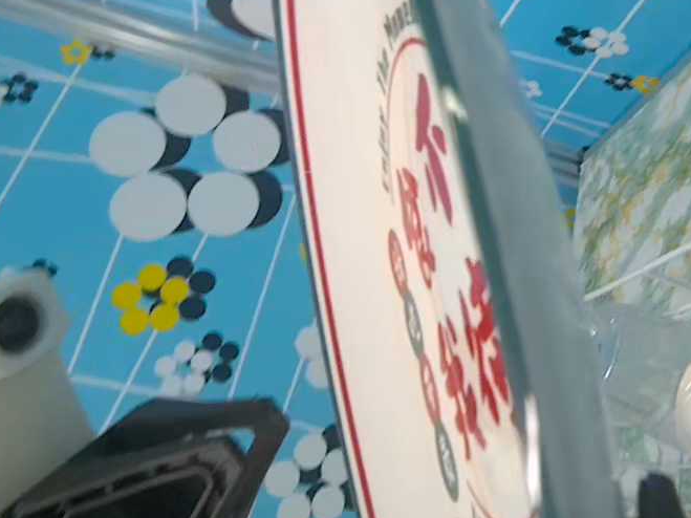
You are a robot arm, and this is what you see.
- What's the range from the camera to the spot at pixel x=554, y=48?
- 78.9 cm
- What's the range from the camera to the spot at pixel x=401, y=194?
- 15.5 cm
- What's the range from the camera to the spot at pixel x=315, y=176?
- 21.5 cm
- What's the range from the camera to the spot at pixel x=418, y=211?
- 14.6 cm
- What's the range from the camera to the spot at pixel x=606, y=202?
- 81.6 cm
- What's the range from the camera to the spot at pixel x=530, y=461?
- 6.5 cm
